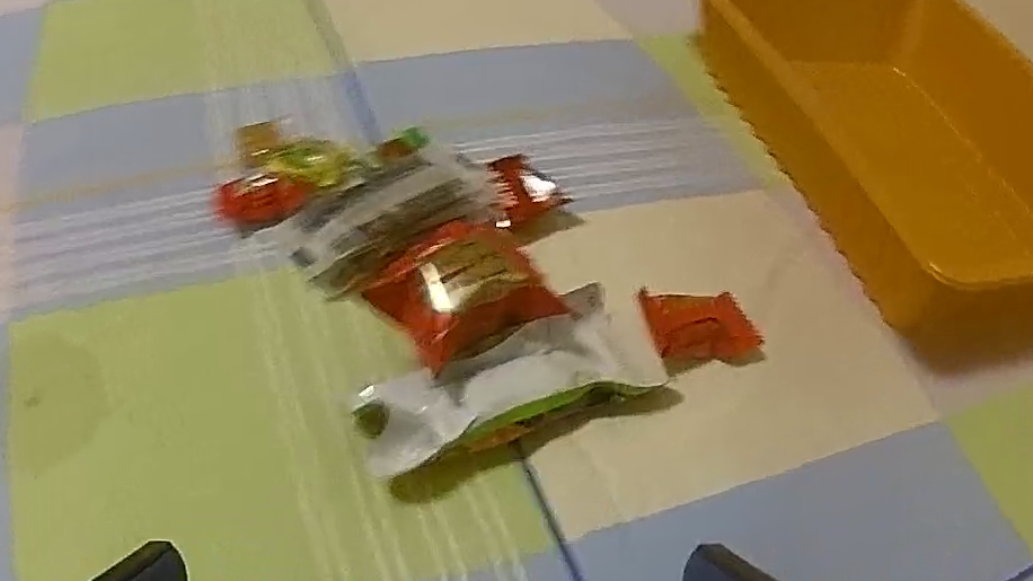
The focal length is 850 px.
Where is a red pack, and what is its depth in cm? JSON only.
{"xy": [461, 289], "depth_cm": 26.5}
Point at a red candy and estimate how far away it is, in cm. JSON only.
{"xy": [694, 329], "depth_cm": 30.6}
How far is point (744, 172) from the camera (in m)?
0.394
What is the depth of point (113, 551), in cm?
25.3
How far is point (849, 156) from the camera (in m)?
0.302
